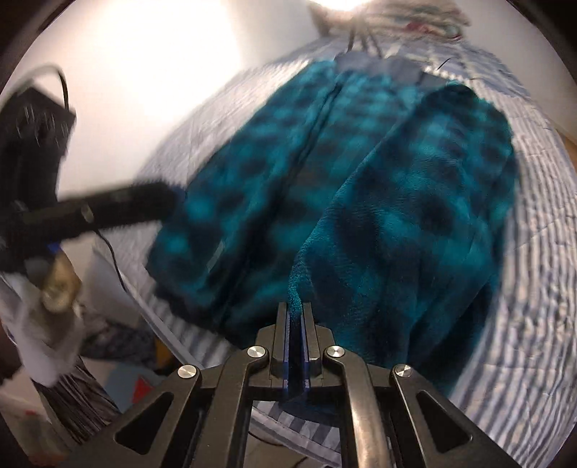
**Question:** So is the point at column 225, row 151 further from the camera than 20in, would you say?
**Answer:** No.

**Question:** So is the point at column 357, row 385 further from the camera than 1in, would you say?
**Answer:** Yes.

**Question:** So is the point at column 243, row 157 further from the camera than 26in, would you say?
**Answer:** No.

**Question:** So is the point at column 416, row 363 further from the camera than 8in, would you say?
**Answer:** No.

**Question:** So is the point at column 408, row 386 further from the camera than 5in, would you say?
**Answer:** No.

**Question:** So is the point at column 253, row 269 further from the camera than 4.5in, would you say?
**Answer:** Yes.

